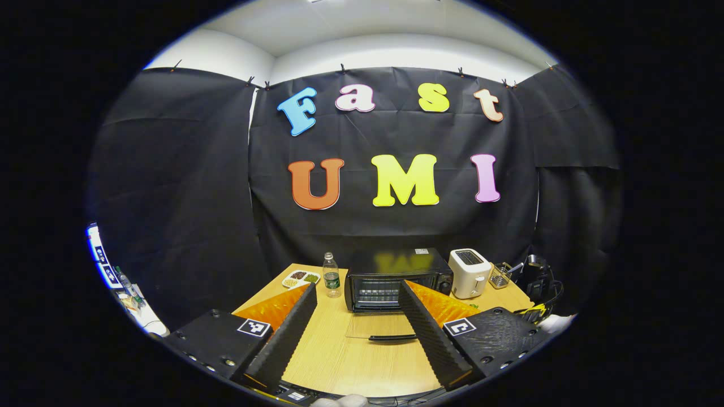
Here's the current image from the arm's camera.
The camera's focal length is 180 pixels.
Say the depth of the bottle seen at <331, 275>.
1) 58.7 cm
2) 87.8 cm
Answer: 1
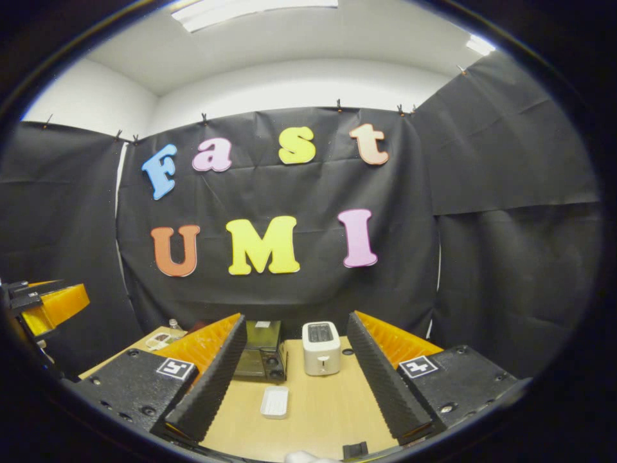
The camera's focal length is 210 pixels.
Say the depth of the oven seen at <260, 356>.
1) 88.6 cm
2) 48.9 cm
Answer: 2
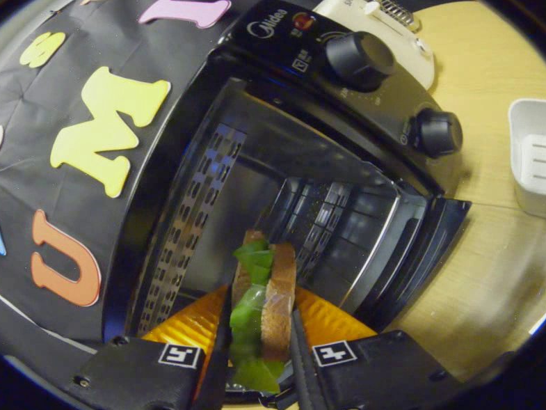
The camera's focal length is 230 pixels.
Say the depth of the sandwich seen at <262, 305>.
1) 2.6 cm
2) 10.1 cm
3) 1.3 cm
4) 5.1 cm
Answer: 2
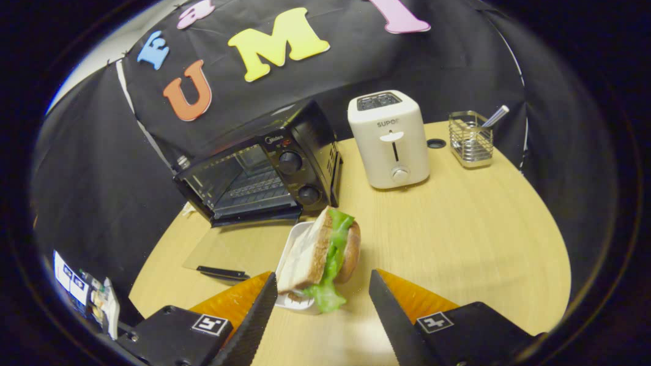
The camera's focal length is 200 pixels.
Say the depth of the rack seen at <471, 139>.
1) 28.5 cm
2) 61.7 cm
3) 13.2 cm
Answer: 1
